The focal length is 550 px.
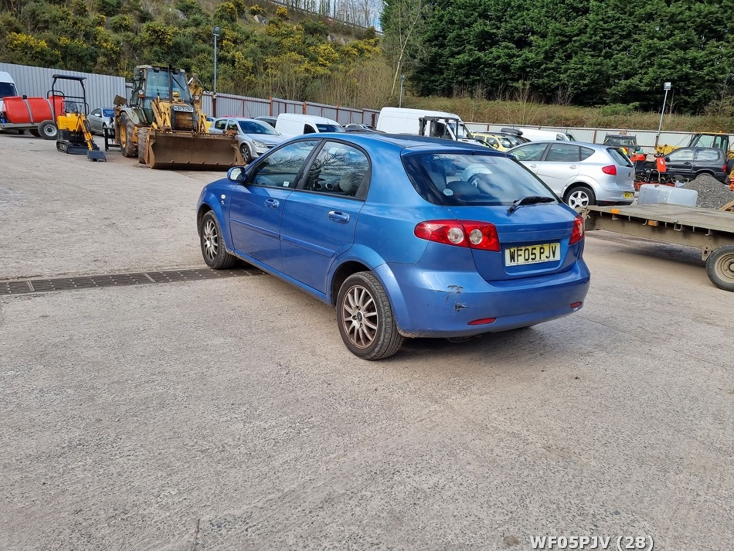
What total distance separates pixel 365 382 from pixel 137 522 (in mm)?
1776

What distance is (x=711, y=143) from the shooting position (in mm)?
17257

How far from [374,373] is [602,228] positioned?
228 inches

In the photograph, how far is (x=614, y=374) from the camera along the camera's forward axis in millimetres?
4043

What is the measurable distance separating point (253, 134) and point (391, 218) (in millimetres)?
17661

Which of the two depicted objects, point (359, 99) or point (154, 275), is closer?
point (154, 275)

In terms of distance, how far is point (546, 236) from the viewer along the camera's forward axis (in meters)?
3.89

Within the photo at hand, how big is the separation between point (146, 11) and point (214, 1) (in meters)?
11.0

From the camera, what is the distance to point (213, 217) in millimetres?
6226

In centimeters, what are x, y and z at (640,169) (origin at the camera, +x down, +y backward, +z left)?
(-460, -2365, -1184)

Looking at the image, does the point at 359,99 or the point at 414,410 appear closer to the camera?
the point at 414,410

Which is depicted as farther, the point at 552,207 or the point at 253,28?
the point at 253,28

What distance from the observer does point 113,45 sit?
19.4 metres

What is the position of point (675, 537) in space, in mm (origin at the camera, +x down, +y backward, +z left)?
(1105, -2290, -1302)

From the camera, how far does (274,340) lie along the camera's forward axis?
14.5ft

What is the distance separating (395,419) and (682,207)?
703 cm

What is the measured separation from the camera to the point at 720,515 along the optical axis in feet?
7.70

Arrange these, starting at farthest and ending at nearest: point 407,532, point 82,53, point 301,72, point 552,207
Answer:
point 301,72 → point 82,53 → point 552,207 → point 407,532

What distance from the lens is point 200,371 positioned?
3.77 metres

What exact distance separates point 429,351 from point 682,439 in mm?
1863

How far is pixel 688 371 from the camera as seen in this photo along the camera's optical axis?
4.05 meters

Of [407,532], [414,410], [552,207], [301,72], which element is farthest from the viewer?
[301,72]

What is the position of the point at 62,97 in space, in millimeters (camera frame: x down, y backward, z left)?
(-6350, -19785, 10860)
